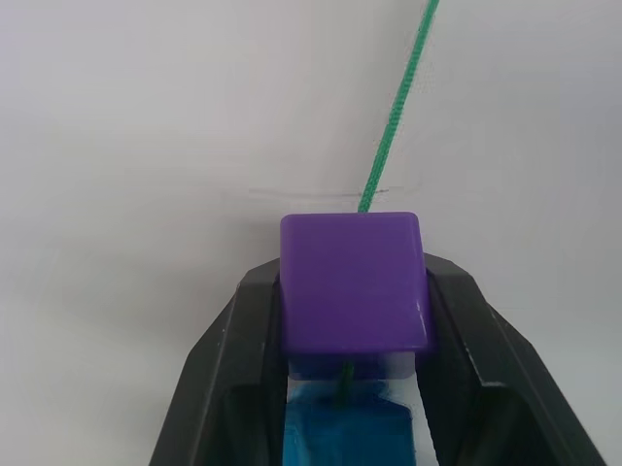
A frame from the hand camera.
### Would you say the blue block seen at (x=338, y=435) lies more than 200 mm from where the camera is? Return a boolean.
False

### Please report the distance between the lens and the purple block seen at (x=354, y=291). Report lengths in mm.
71

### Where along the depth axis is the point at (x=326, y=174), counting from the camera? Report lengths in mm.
103

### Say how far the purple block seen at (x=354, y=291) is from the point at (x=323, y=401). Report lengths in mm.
33

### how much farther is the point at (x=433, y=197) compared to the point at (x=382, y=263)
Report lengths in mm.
29

